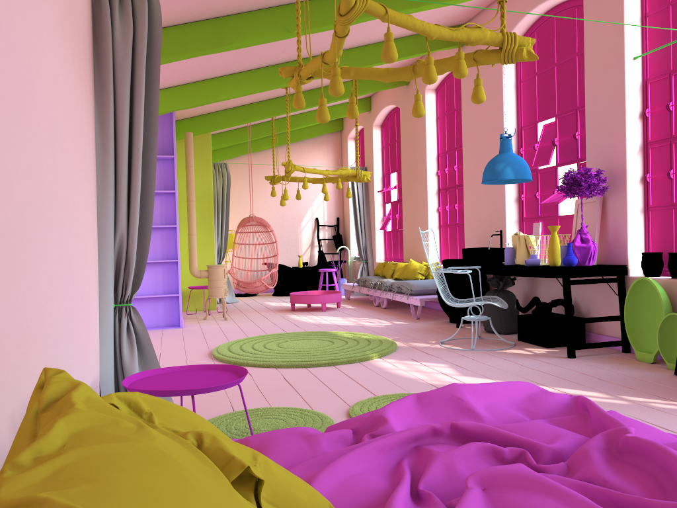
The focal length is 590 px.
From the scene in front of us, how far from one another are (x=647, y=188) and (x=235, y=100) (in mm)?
5896

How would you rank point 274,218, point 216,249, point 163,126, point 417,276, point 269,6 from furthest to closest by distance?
point 274,218
point 216,249
point 417,276
point 163,126
point 269,6

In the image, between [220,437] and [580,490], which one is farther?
[580,490]

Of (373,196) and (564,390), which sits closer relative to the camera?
(564,390)

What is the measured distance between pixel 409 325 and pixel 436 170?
3138 millimetres

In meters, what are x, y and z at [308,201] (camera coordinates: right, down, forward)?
(-0.72, -1.42, 14.04)

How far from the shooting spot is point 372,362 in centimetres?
531

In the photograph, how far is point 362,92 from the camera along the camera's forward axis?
994 cm

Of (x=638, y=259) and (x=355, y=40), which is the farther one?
(x=355, y=40)

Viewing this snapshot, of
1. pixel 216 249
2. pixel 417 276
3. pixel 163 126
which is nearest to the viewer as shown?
pixel 163 126

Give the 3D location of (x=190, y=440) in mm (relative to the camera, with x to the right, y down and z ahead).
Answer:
(-315, 382, 1244)

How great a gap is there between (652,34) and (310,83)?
5.14m

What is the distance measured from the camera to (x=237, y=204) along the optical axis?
44.5ft

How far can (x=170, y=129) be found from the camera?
815cm

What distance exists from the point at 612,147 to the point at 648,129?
1.09 ft

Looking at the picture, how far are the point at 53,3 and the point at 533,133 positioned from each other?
602 centimetres

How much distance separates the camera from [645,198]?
549cm

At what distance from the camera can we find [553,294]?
6545mm

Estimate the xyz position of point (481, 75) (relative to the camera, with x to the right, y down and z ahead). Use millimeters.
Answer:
(1919, -2479, 7859)

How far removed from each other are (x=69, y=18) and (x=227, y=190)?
9131 mm

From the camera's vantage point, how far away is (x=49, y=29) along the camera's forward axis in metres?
2.16

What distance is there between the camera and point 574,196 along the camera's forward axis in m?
5.53

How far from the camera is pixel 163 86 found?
23.1 ft
